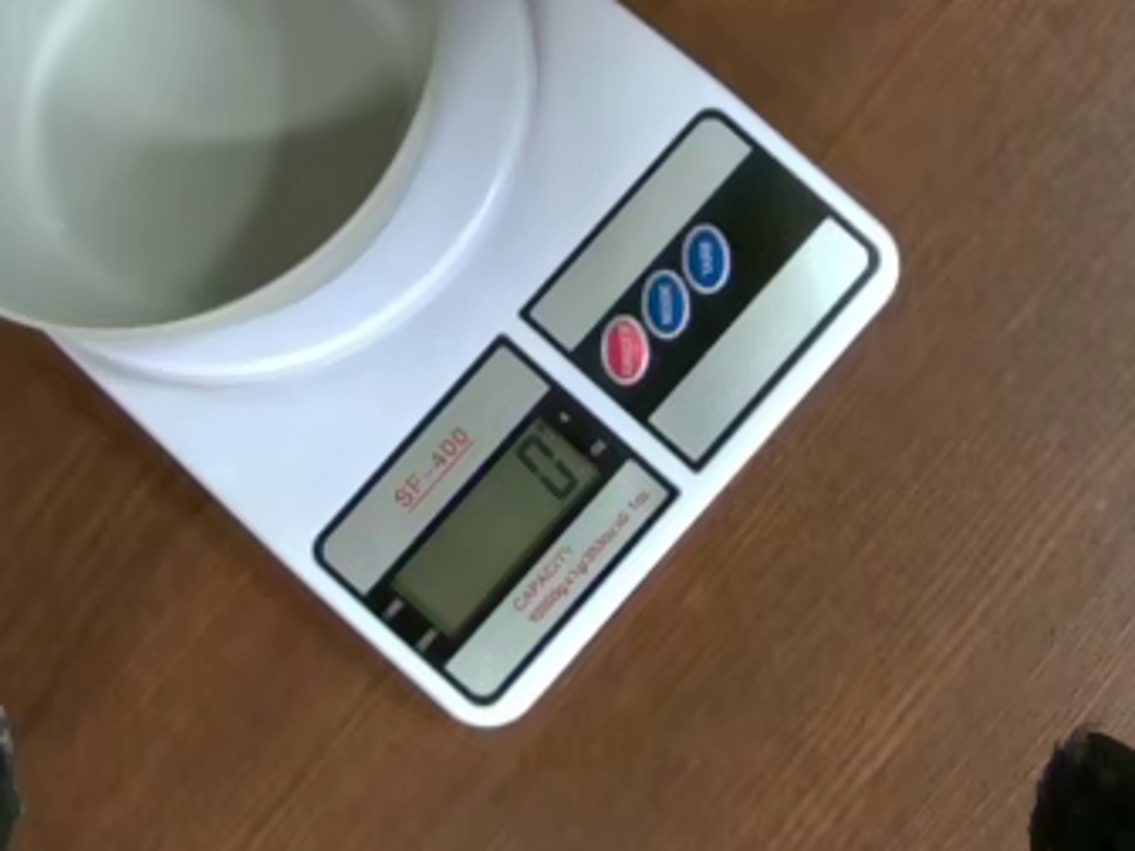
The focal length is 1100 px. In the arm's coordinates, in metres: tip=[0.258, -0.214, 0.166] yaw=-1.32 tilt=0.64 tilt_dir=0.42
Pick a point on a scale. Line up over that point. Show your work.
Scale: at (467, 430)
Spot straight below the gripper: (624, 658)
Offset right in the picture ≈ -0.035 m
Offset up in the picture ≈ 0.052 m
Picture right, in the arm's axes = (cos(yaw), sin(yaw)) = (cos(-1.32), sin(-1.32)) = (0.248, -0.969)
Picture up, in the arm's axes = (-sin(yaw), cos(yaw)) = (0.969, 0.248)
Move = offset right × picture right + offset up × picture up = -0.035 × (0.248, -0.969) + 0.052 × (0.969, 0.248) = (0.042, 0.047) m
Goal = tip + move = (0.258, -0.214) + (0.042, 0.047) = (0.300, -0.167) m
Distance to move = √(0.042² + 0.047²) = 0.063 m
Lined up to begin with (within 0.02 m)? 0.063 ≥ 0.02, so no
